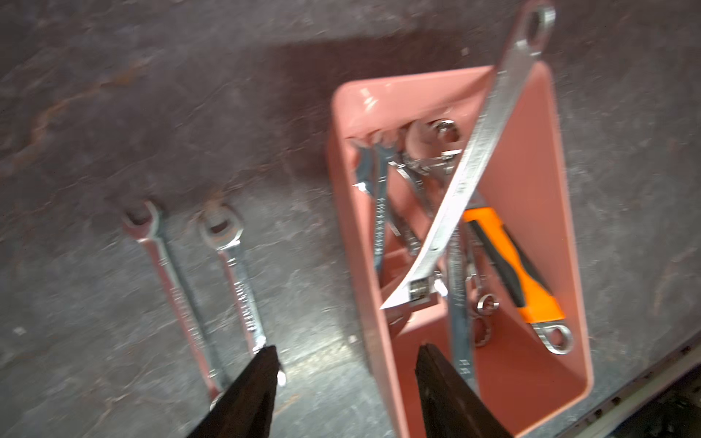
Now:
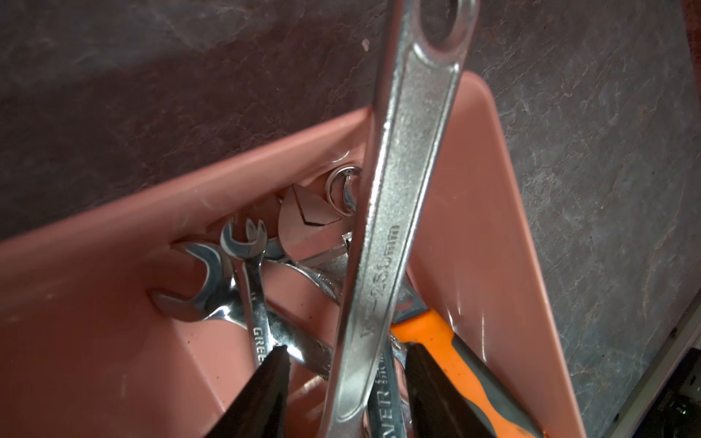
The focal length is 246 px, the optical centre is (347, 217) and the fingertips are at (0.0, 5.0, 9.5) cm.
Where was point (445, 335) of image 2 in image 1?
[496, 221]
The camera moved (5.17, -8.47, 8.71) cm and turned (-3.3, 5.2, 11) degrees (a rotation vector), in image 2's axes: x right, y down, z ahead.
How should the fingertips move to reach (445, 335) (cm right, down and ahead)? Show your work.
Same point in image 1: (496, 221)
Lens distortion: small
Corrected for the turn = (496, 221) rotated by (3.3, -5.2, -11) degrees = (464, 182)
Shift in y = 182 - 335 = -153 px
Pixels from centre = 182 - 217 = -35 px
Depth = (focal length * move down - pixels from centre * move ahead) / shift = (246 * (-8.47) - (-35) * 8.71) / (-153) = (-2083.62 - (-304.85)) / (-153) = -1778.77 / (-153) = 11.6 cm
Right of the camera ≈ 4.6 cm
Down from the camera ≈ 5.3 cm
From the fingertips = (right, down, depth) - fingertips = (4.6, 5.3, 11.6) - (0.0, 5.0, 9.5) = (4.6, 0.3, 2.1) cm
Between the fingers? no
